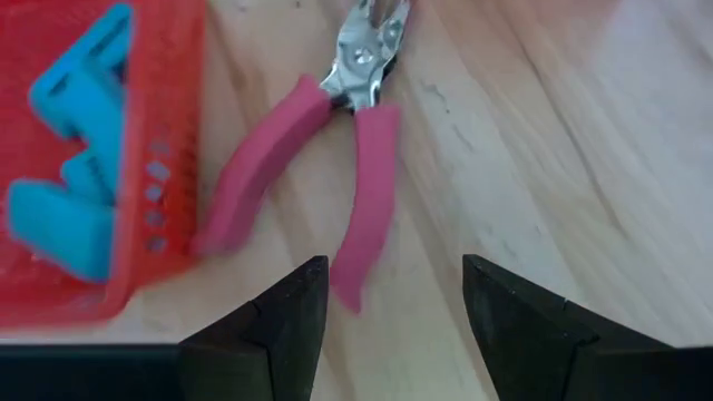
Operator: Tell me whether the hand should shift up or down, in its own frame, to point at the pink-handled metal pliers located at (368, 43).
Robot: Up.
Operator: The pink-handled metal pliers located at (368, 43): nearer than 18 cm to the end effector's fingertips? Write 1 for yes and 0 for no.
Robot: 1
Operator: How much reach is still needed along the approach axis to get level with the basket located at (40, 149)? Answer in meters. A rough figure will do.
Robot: 0.05 m.
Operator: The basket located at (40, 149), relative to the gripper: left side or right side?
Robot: Left.
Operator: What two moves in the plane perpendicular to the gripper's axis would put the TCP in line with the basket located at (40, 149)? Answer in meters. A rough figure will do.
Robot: 0.14 m left and 0.03 m up.
